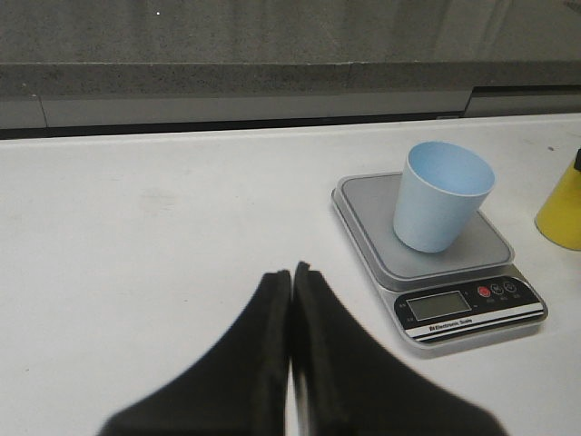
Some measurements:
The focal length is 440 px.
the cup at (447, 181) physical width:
67 mm
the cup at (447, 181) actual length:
100 mm
